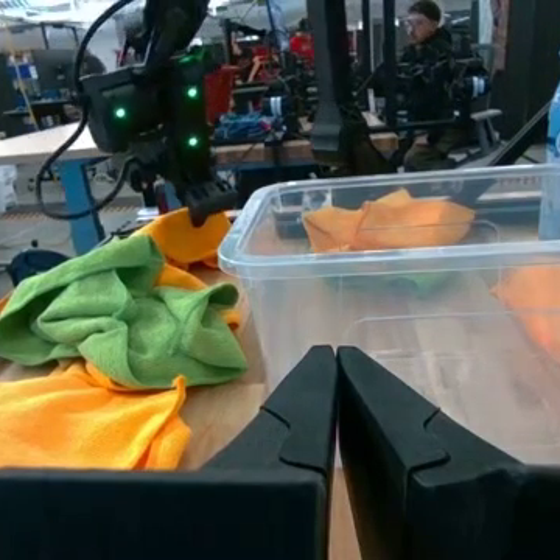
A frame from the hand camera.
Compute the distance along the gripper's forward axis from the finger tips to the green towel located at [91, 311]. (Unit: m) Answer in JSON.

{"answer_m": 0.306}

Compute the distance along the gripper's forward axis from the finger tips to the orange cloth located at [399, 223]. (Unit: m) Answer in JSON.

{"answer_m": 0.299}

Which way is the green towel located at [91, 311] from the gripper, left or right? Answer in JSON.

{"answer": "left"}

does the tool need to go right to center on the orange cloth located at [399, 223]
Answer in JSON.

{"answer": true}

